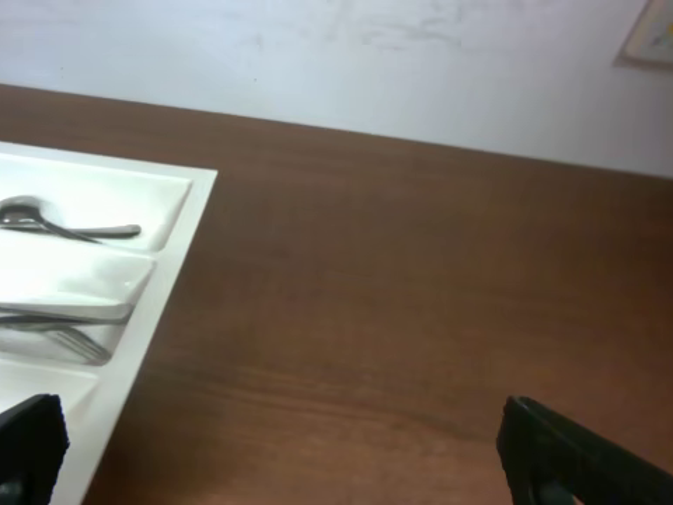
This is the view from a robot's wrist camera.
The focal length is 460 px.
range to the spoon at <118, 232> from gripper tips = 13.9 in
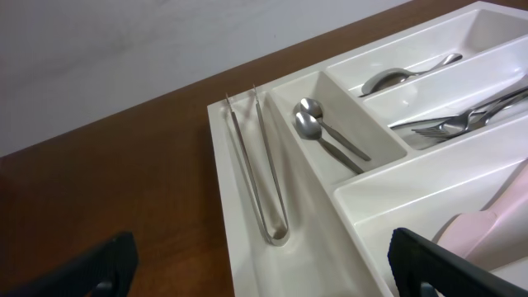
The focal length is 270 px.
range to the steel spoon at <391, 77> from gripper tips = 14.5 in
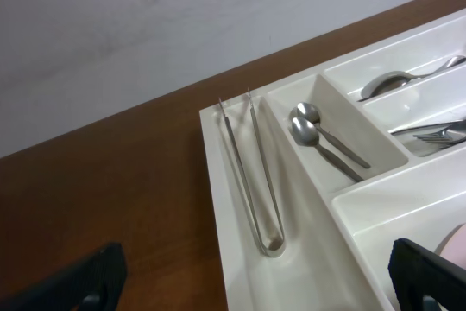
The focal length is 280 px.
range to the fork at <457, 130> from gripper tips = 11.9 in
